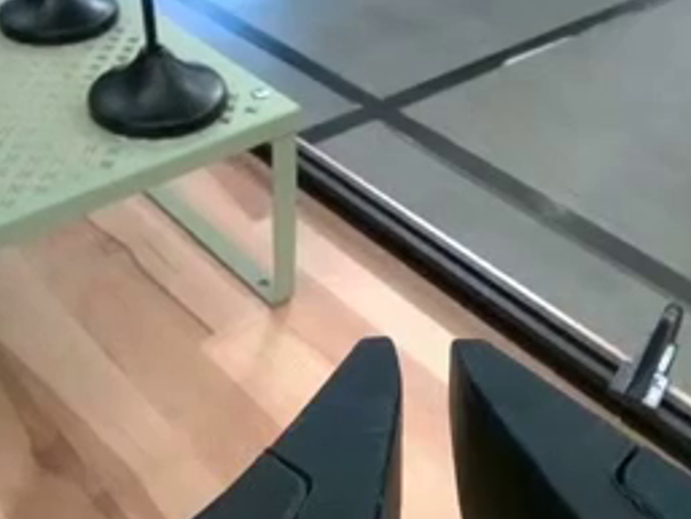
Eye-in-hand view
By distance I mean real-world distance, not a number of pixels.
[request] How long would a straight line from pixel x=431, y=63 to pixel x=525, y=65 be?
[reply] 0.28 m
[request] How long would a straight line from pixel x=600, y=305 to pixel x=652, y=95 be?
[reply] 0.94 m
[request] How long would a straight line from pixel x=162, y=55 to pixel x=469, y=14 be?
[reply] 2.52 m
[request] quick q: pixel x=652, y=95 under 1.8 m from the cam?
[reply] no
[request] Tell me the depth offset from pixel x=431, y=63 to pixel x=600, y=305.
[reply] -0.78 m
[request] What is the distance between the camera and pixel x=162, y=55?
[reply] 0.42 m
